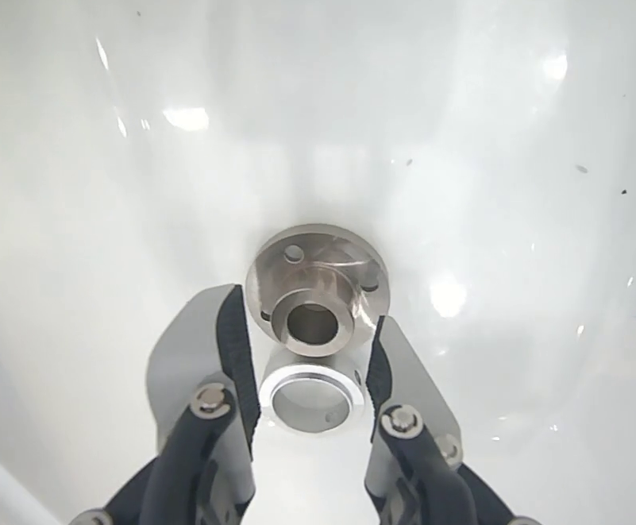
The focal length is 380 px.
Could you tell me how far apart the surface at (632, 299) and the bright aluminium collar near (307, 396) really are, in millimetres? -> roughly 139 millimetres
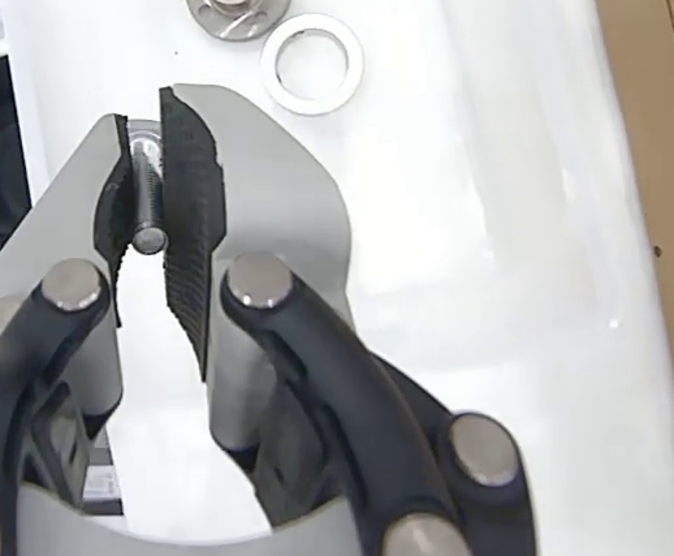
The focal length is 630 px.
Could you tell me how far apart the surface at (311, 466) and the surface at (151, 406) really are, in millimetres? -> roughly 276 millimetres
